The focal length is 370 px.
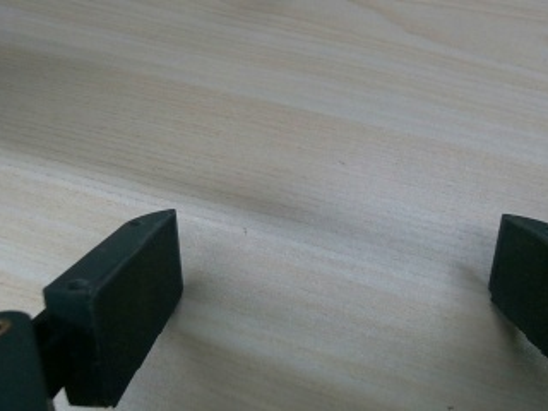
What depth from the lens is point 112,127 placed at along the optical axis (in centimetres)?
18.7

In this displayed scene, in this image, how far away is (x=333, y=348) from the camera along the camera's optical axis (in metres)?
0.131

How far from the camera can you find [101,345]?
0.071 metres

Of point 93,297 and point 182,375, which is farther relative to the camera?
point 182,375

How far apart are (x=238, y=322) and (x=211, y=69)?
13.4cm

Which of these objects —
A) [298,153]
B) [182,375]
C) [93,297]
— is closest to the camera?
[93,297]

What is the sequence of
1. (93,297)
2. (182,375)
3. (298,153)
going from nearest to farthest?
(93,297)
(182,375)
(298,153)

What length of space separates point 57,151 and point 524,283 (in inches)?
7.65

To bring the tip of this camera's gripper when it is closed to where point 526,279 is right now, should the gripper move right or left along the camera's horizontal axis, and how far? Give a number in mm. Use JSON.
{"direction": "right", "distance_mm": 47}

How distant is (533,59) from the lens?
7.65 inches

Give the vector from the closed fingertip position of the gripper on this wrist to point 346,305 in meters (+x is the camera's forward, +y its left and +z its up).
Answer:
(0.027, -0.010, -0.031)

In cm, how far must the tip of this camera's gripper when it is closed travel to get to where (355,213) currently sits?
4.8

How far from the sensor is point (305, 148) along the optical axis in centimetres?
17.4

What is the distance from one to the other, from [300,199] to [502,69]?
0.446 ft

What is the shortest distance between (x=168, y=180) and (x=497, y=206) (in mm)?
144

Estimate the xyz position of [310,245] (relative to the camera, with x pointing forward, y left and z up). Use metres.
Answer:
(0.150, -0.015, -0.016)

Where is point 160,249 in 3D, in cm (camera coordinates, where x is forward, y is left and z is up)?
(9.4, 2.8, -1.1)

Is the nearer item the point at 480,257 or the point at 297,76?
the point at 480,257

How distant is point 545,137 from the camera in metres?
0.169

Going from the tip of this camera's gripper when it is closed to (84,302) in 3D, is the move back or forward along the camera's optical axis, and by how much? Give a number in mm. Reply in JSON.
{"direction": "back", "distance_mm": 43}

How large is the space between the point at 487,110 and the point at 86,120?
0.200m

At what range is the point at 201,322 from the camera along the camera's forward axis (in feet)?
0.456

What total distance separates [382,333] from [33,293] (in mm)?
133

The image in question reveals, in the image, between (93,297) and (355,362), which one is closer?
(93,297)

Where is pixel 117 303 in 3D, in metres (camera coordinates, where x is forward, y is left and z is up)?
(0.076, 0.031, -0.020)

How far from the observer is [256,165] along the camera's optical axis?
0.560ft

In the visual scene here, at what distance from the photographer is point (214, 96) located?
0.632 ft
